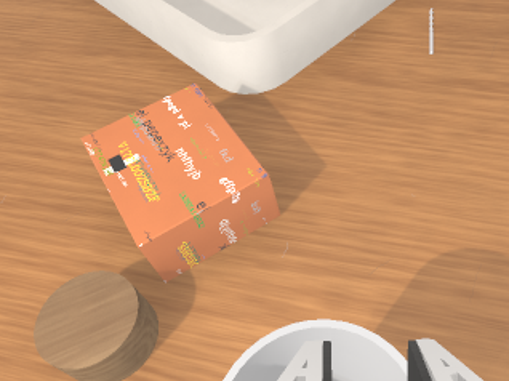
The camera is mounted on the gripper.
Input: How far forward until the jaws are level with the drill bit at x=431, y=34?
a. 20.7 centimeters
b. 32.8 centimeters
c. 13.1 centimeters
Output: b. 32.8 centimeters
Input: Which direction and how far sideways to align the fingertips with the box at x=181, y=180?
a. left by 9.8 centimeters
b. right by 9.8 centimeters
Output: a. left by 9.8 centimeters
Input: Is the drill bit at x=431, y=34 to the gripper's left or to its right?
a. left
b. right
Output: b. right
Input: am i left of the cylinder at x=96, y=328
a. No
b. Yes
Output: a. No
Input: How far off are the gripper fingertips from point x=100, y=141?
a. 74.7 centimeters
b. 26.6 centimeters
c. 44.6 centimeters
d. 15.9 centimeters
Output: b. 26.6 centimeters
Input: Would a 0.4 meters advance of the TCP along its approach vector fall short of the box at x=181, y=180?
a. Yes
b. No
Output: b. No
